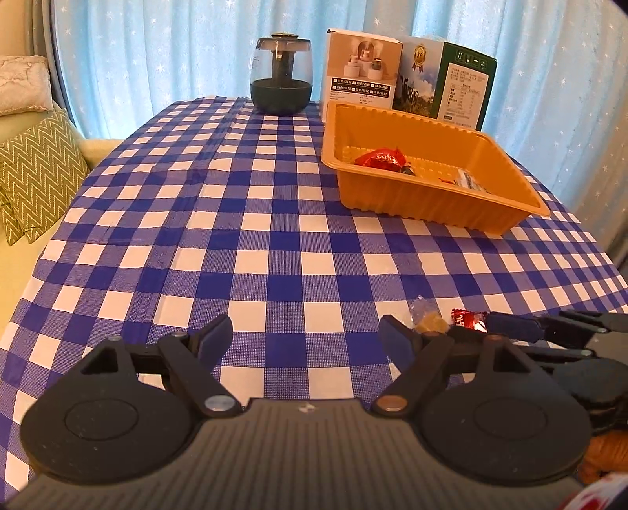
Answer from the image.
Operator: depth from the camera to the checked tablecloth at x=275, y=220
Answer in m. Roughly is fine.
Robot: 0.29 m or so.
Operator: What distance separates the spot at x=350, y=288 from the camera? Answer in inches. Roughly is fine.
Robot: Close to 9 in.
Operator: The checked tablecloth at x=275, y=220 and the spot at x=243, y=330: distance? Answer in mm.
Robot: Straight line: 125 mm.
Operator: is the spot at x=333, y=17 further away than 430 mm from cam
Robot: Yes.
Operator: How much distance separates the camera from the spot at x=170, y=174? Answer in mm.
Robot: Its depth is about 335 mm.
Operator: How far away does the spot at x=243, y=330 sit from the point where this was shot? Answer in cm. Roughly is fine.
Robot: That's 20 cm.
